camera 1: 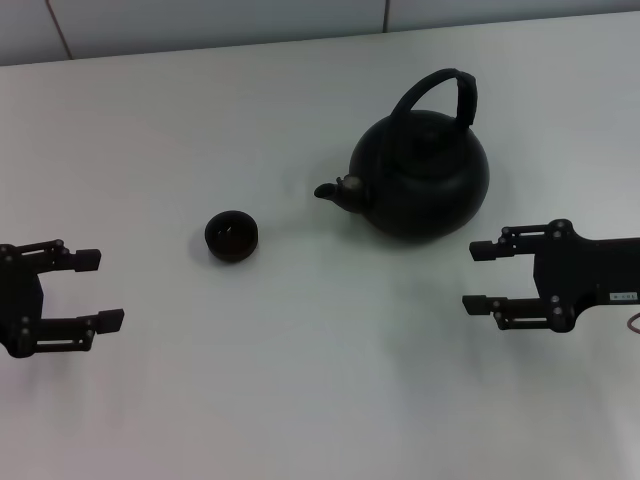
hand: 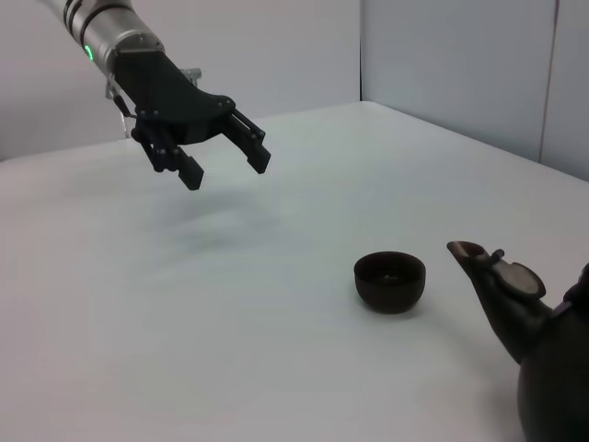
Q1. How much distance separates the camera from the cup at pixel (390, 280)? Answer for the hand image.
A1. Roughly 41.5 centimeters

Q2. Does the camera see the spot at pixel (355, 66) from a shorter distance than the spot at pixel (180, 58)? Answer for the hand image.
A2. Nope

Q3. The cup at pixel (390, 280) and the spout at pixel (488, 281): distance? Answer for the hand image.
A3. Roughly 12.1 centimeters

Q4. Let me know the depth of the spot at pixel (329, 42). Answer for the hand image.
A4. Roughly 90.7 centimeters

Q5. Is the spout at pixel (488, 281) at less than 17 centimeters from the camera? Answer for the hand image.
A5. Nope

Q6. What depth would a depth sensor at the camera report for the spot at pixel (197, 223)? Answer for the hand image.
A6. Roughly 55.7 centimeters

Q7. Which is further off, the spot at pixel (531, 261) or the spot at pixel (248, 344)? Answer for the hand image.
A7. The spot at pixel (531, 261)

